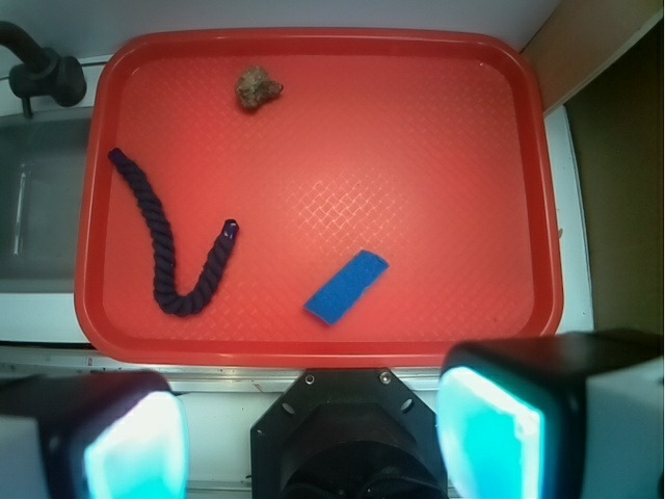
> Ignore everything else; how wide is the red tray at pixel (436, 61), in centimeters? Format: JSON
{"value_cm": 39.9}
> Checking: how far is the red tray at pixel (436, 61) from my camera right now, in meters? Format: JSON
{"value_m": 0.309}
